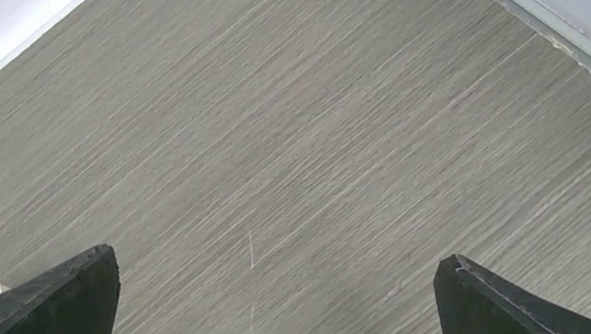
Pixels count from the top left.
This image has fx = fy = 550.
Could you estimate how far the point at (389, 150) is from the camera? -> That's 14.4 in.
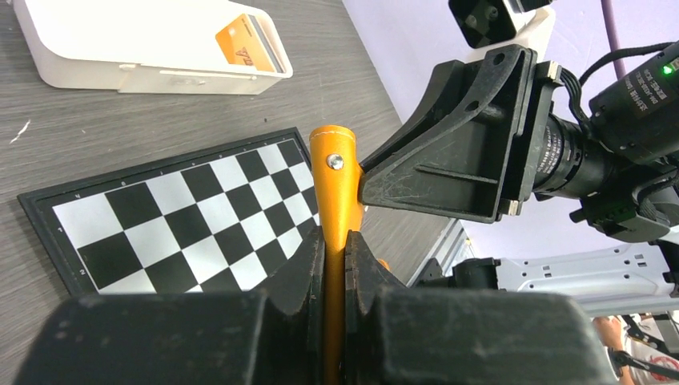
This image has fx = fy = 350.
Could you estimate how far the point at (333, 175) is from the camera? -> That's 5.1 in.
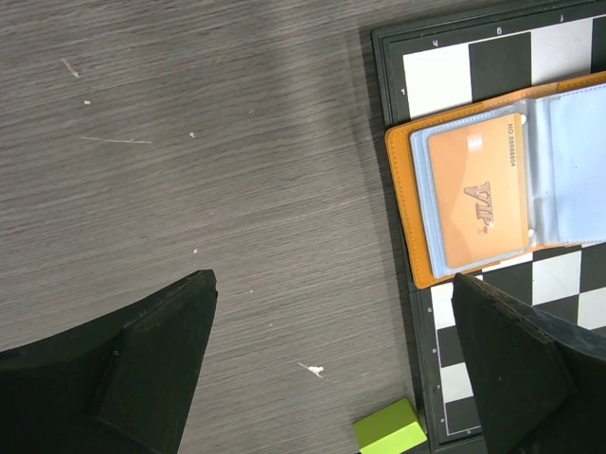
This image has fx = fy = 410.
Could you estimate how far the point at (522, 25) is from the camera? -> That's 8.2 in.
